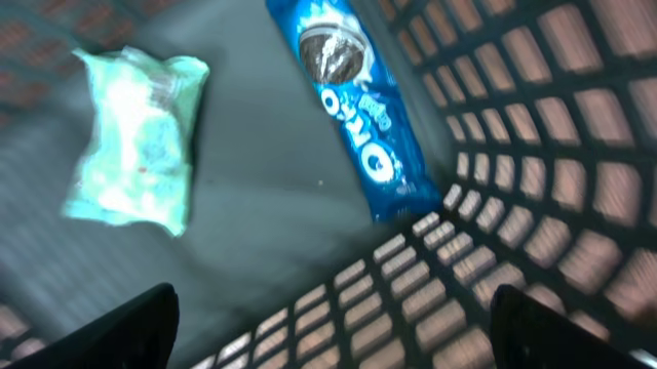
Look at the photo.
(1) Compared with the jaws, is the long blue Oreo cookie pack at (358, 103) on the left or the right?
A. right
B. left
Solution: A. right
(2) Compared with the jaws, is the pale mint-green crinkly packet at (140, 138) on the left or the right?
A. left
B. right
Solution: A. left
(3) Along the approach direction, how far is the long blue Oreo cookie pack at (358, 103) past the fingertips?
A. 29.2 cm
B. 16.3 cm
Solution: B. 16.3 cm
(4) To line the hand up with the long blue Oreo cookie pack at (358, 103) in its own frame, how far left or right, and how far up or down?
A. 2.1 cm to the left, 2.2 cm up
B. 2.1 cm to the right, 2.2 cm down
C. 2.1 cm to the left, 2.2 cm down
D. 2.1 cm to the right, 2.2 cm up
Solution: D. 2.1 cm to the right, 2.2 cm up
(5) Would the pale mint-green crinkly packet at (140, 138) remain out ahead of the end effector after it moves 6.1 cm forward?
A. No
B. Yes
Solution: B. Yes
